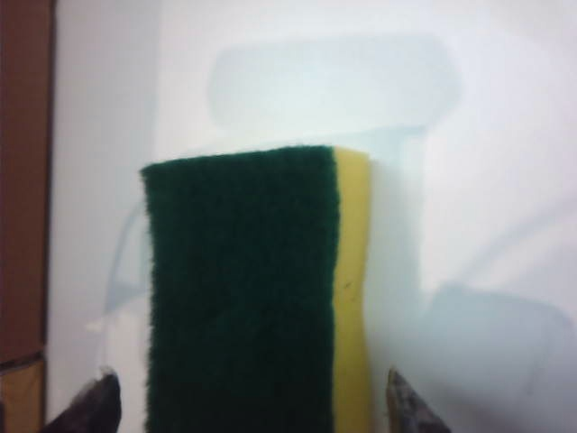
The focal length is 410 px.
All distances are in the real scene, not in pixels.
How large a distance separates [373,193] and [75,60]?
0.567 ft

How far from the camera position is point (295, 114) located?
14.4cm

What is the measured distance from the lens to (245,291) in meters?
0.12

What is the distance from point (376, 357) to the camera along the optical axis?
0.423ft

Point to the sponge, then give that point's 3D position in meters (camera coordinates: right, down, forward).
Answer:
(242, 290), at (-0.015, 0.022, 0.120)

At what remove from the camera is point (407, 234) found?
12.4 centimetres

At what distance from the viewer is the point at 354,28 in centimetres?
13.2

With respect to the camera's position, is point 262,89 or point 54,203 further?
point 54,203

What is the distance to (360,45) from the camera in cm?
13.1

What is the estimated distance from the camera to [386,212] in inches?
5.00

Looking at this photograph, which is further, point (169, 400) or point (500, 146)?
point (169, 400)

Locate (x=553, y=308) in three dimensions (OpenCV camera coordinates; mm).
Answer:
(66, 24, 105)

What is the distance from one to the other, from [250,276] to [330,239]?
28 millimetres

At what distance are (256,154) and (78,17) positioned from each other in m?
0.16

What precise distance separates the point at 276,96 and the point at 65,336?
16.9 centimetres

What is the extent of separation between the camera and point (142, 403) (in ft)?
0.60

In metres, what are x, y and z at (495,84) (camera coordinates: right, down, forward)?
(0.055, -0.035, 0.112)

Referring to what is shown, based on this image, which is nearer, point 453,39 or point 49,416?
point 453,39
